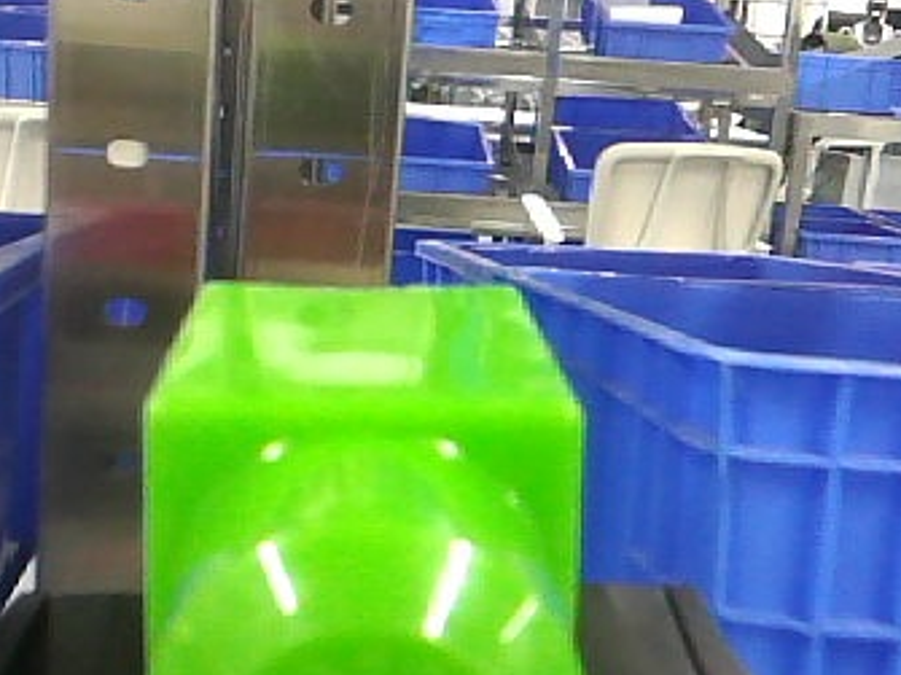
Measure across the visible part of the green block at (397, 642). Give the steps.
Real span ≈ 2.8 cm
Endpoints: (143, 642), (579, 642)
Span in pixels = 579 - 143 = 436 px
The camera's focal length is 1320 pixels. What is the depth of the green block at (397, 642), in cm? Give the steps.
Depth = focal length · real span / span in pixels = 1320 · 2.8 / 436 = 8.5 cm
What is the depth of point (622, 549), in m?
0.456
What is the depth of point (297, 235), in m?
0.419
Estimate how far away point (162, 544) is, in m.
0.091
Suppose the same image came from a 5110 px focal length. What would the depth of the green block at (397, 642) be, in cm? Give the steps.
Depth = focal length · real span / span in pixels = 5110 · 2.8 / 436 = 32.8 cm
